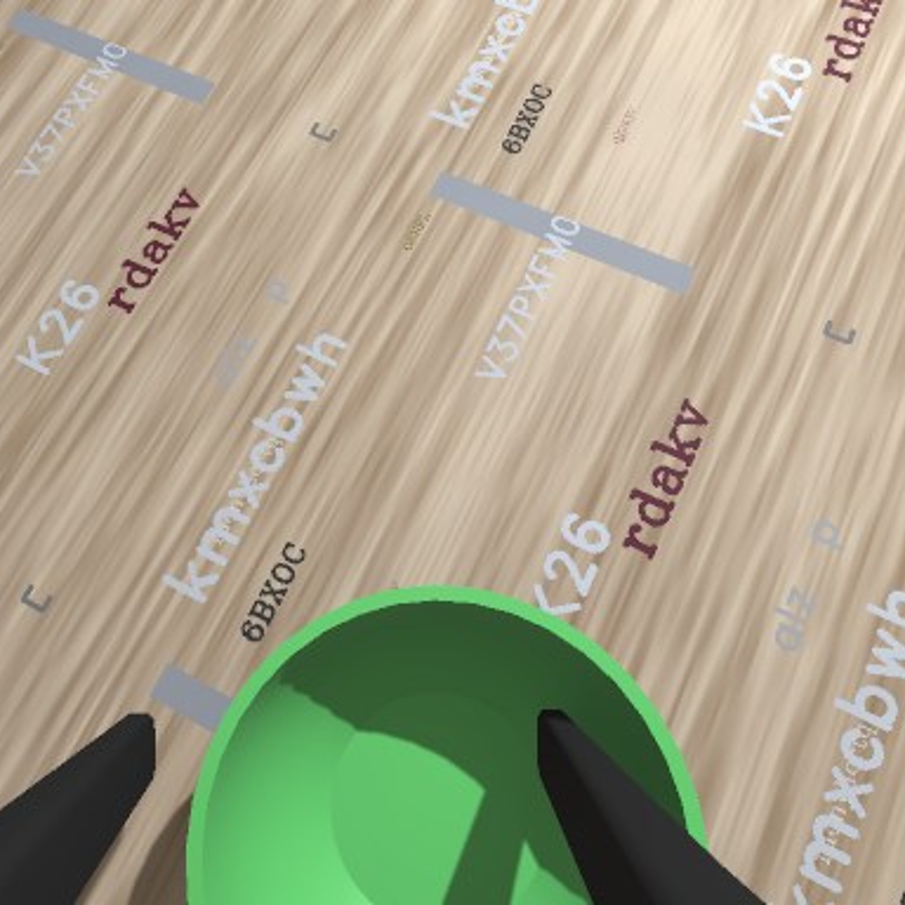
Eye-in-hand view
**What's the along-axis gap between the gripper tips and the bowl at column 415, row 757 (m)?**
0.011

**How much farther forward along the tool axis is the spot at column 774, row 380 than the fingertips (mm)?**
39

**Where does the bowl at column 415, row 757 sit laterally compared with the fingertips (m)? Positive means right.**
0.016

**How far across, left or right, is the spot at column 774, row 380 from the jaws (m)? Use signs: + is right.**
0.113

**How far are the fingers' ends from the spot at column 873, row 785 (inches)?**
4.8

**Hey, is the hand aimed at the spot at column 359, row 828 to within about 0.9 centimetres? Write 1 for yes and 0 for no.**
0

